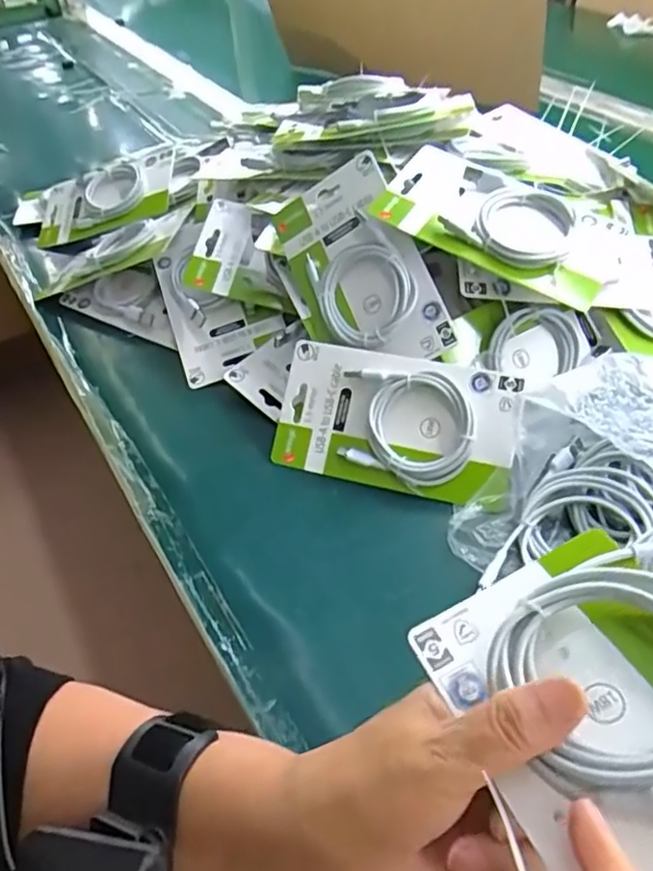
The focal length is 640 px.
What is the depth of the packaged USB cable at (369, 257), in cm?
51.4
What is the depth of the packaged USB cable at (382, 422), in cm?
48.3
